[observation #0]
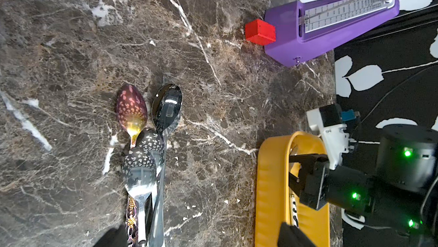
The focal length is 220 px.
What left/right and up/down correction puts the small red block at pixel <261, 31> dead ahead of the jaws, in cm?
11.0 centimeters right, then 2.4 centimeters up
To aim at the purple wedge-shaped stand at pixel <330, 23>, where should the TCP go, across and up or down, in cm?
22.8 centimeters right, then 3.8 centimeters up
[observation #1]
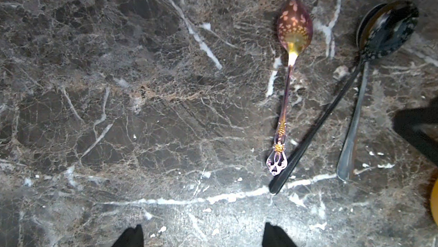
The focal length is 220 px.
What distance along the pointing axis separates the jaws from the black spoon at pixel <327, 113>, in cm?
13.6 centimeters
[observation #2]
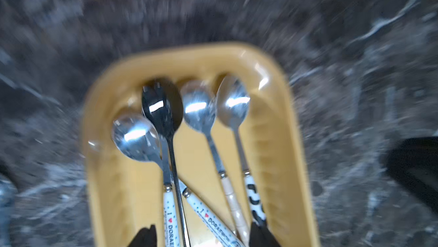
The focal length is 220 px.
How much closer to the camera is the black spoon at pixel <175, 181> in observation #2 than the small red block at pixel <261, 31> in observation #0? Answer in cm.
17.7 centimeters
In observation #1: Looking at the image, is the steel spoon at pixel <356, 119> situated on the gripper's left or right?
right
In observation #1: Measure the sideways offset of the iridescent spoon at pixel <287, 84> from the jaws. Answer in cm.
8.7 centimeters right
